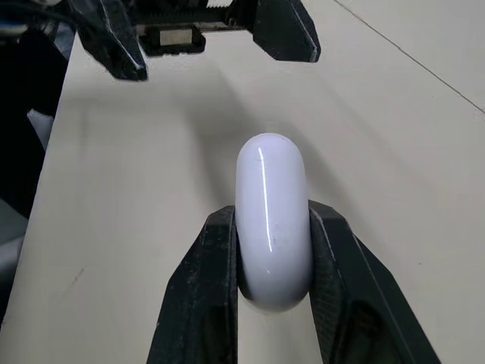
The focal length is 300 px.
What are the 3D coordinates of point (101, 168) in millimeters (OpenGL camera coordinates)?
(-120, 13, -251)

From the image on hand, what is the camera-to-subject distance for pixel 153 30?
15.7 cm

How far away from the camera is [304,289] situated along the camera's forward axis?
72 millimetres

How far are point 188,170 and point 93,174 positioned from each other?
0.268ft

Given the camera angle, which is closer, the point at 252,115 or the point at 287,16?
the point at 287,16

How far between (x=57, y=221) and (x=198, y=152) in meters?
0.119

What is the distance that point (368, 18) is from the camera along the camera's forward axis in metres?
0.391

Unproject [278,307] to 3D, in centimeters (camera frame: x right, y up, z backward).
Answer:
(0.8, -3.0, -7.2)

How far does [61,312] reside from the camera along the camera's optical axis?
178 millimetres

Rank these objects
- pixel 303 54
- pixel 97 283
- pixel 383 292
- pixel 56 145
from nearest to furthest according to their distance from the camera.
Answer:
pixel 383 292 → pixel 303 54 → pixel 97 283 → pixel 56 145

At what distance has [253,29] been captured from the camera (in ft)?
0.508

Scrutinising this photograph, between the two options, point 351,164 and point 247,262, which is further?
point 351,164

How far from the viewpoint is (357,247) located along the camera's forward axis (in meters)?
0.067

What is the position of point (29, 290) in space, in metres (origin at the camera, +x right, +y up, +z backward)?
(-0.137, -0.068, -0.188)

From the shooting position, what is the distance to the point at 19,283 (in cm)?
19.2

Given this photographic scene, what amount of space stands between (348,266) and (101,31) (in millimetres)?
113

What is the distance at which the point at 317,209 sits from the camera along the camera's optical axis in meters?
0.082

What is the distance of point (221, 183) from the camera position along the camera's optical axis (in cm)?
22.9

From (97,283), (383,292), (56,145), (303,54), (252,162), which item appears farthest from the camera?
(56,145)

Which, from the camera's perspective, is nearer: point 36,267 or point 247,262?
point 247,262

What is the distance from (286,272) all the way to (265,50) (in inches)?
4.60

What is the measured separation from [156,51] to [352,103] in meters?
0.190

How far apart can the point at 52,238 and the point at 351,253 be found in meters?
0.219
